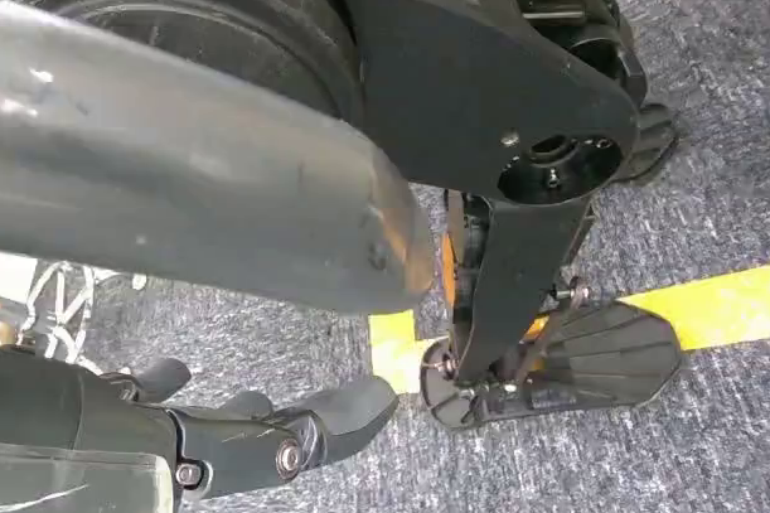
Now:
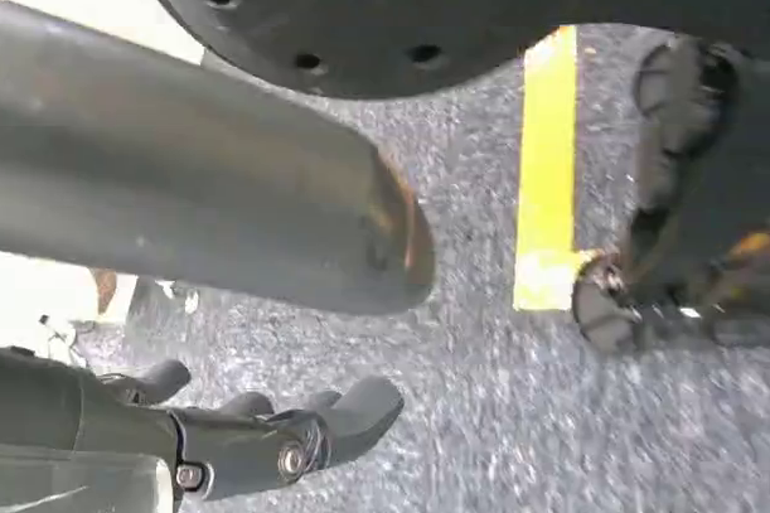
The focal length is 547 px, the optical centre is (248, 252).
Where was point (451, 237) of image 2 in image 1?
[313, 334]
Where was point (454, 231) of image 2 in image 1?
[315, 328]
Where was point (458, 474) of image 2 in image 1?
out of view
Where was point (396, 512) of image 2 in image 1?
out of view
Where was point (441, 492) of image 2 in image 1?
out of view
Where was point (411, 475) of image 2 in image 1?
out of view
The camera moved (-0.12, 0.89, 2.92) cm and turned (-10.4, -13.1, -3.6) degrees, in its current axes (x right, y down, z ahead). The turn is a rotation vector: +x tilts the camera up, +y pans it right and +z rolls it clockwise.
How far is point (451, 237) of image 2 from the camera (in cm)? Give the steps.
Same point in image 1: (313, 334)
Lens distortion: small
Without the rotation = (313, 334) rotated by (10.4, 13.1, 3.6) degrees = (442, 244)
Parallax in x = 442 - 451 = -9 px, too small to triangulate
Depth ≈ 74.8 cm
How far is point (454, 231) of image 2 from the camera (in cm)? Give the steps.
Same point in image 1: (315, 328)
Lens distortion: small
Without the rotation = (315, 328) rotated by (10.4, 13.1, 3.6) degrees = (445, 238)
Parallax in x = 445 - 454 = -9 px, too small to triangulate
Depth ≈ 74.7 cm
